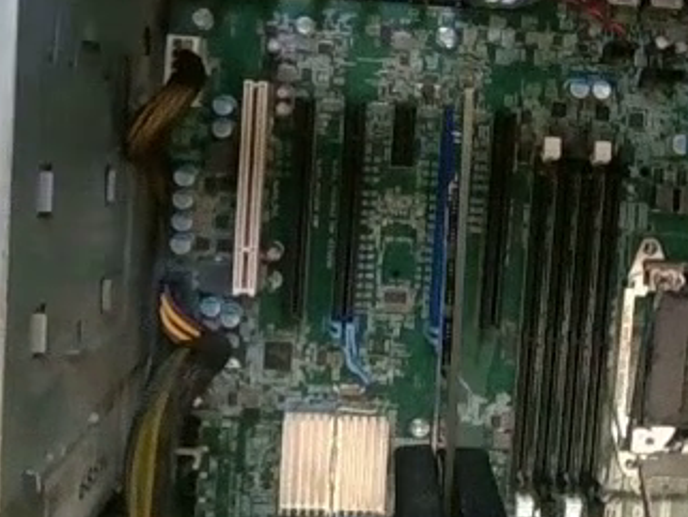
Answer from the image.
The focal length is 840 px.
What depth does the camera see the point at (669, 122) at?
346 millimetres
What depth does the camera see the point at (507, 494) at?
360 millimetres
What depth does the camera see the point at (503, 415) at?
359 millimetres
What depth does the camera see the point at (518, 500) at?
359 millimetres
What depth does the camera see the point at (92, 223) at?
271 millimetres
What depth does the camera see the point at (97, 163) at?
273 millimetres
